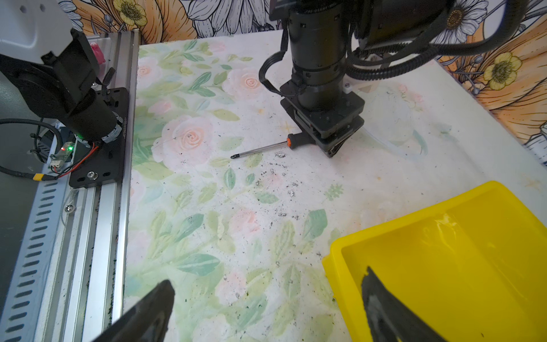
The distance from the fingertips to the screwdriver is 260 millimetres.
